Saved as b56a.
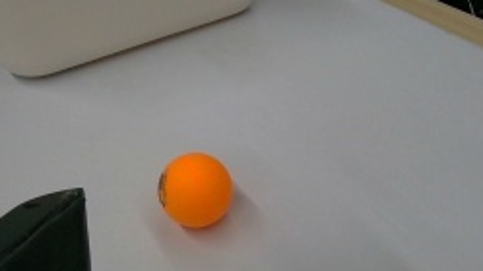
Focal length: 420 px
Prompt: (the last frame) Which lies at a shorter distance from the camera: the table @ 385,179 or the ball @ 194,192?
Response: the ball

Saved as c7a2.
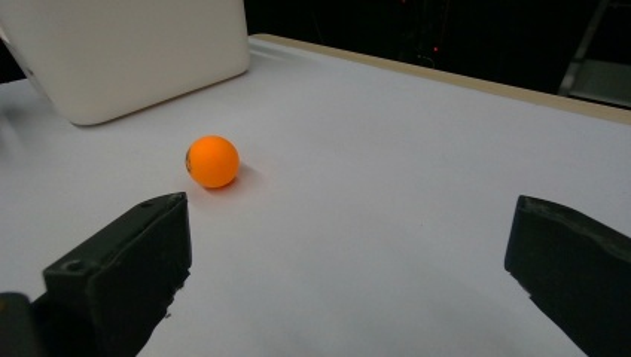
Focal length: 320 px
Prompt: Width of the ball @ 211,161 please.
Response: approx. 39 millimetres

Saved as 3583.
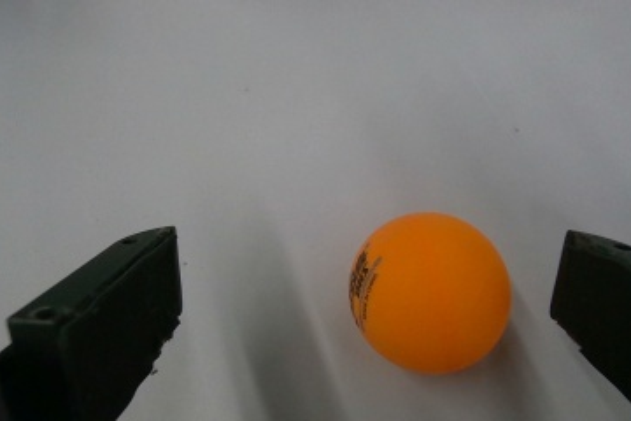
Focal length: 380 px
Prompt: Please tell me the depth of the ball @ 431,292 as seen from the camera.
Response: approx. 81 millimetres

